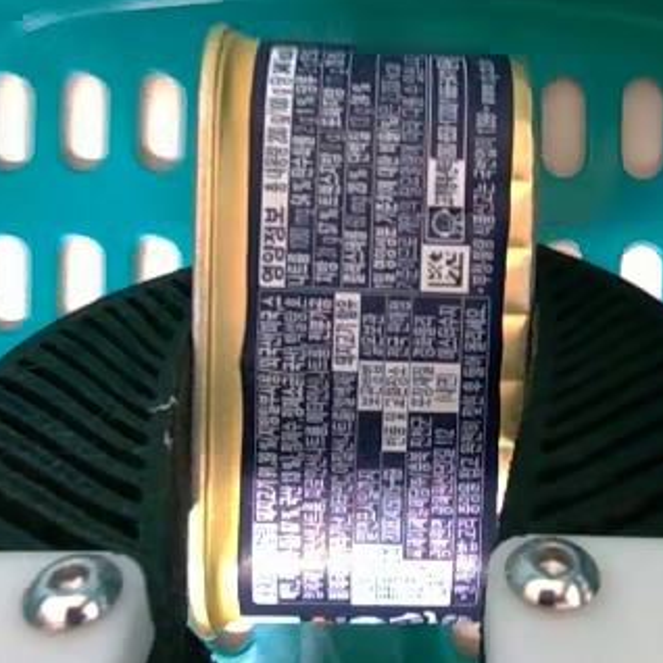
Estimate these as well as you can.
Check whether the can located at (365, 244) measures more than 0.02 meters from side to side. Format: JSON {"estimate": true}
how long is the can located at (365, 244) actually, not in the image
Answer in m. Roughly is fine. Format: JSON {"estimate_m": 0.08}
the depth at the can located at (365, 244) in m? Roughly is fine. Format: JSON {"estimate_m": 0.12}
